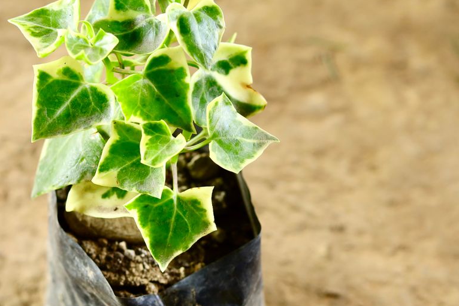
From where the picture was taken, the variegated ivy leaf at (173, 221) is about 51 cm away.
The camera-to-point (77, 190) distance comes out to 53 cm.
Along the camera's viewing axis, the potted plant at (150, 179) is 50 cm out.
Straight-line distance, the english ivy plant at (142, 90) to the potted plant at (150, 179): 4 cm.
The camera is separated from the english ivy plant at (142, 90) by 49 cm.
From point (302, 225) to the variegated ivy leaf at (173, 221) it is 25 cm.
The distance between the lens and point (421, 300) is 69 cm.
